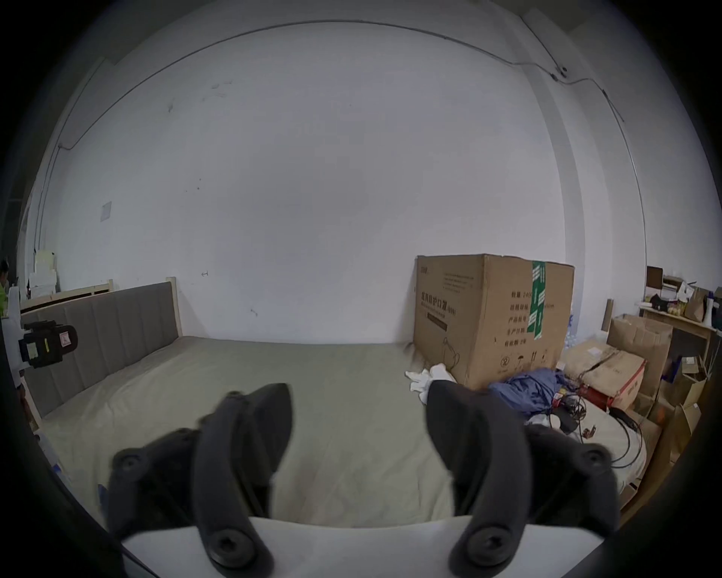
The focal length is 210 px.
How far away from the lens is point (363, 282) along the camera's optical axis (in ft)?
3.79

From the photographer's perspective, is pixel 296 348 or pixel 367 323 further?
pixel 367 323

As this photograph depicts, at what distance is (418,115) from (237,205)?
124.3 cm

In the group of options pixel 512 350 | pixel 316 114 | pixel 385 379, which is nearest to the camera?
pixel 512 350

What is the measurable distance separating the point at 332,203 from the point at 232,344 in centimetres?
96.4

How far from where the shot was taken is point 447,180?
1.10m

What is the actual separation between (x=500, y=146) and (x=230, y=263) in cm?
194.7

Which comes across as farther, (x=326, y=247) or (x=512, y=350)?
(x=326, y=247)

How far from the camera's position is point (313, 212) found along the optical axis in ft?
3.56

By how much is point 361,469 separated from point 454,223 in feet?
4.05

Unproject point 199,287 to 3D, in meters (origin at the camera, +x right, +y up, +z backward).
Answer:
(-1.001, 0.012, -1.076)

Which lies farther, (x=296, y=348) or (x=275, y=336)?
(x=275, y=336)

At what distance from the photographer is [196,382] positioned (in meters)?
0.62

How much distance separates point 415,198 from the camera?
1111mm

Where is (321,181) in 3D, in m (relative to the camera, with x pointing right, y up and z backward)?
(-0.218, 0.591, -1.062)

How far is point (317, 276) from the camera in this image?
3.711 ft

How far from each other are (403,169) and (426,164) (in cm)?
15.3

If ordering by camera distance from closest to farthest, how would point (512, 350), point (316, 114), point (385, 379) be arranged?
1. point (512, 350)
2. point (385, 379)
3. point (316, 114)

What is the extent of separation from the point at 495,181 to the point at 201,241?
6.277 ft

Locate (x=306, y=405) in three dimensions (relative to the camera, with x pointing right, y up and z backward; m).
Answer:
(-0.174, -0.371, -0.606)

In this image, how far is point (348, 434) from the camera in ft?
1.62

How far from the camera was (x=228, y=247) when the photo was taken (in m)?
1.07

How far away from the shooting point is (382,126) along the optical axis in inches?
40.74
